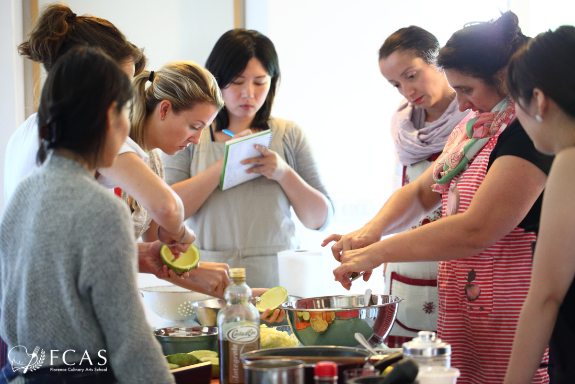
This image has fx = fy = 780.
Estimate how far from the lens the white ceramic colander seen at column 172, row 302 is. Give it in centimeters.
232 cm.
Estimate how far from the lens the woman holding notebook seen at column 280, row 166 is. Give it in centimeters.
267 cm.
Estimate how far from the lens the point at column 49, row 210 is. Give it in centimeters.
147 cm.
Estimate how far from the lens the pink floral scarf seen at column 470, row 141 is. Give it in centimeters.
206 cm.
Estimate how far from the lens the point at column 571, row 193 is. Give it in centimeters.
153 cm.
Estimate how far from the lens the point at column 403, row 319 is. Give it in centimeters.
252 cm.
